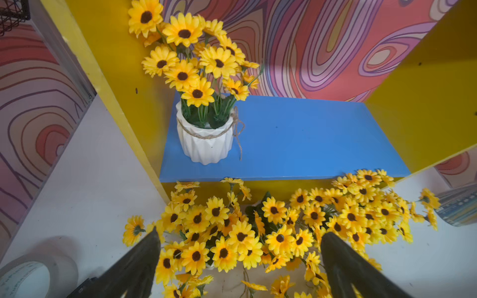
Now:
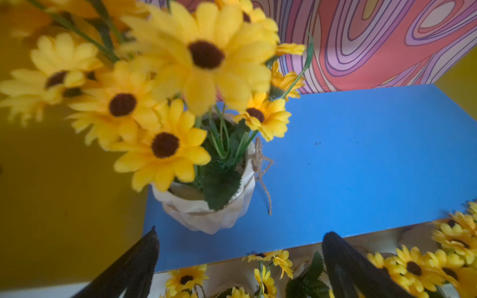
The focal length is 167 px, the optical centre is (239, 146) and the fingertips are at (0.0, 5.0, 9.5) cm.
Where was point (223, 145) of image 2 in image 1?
[218, 108]
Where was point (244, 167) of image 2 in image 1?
[227, 118]
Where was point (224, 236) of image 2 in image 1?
[212, 167]
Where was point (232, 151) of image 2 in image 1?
[222, 110]
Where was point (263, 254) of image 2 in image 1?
[233, 178]
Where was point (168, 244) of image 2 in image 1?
[177, 166]
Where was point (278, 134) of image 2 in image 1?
[242, 99]
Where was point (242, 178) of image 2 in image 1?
[226, 123]
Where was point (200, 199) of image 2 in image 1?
[204, 128]
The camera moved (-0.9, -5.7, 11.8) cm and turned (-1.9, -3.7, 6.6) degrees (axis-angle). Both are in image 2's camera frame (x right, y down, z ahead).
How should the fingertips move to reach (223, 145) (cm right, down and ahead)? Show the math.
Match in image 1: (218, 108)
Lens distortion: small, but non-square pixels can throw off triangulation
Depth ≈ 11.7 cm
Right of the camera = (x - centre x) × depth / focal length = (223 - 239) × 11.7 / 167 = -1.1 cm
Down from the camera = (y - centre y) × depth / focal length = (145 - 146) × 11.7 / 167 = -0.1 cm
Offset = (right, down, depth) - fingertips = (-1.1, -0.1, 11.7) - (0.0, 5.0, 9.5) = (-1.1, -5.1, 2.2) cm
Would closing now pinch that exact spot? no
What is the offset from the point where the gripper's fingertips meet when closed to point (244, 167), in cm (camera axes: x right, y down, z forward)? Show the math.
Match in image 1: (227, 118)
Lens distortion: small, but non-square pixels can throw off triangulation
Depth ≈ 12.1 cm
Right of the camera = (x - centre x) × depth / focal length = (244 - 239) × 12.1 / 167 = 0.4 cm
Down from the camera = (y - centre y) × depth / focal length = (167 - 146) × 12.1 / 167 = 1.5 cm
Offset = (right, down, depth) - fingertips = (0.4, 1.5, 12.1) - (0.0, 5.0, 9.5) = (0.4, -3.5, 2.6) cm
Would closing now pinch that exact spot? no
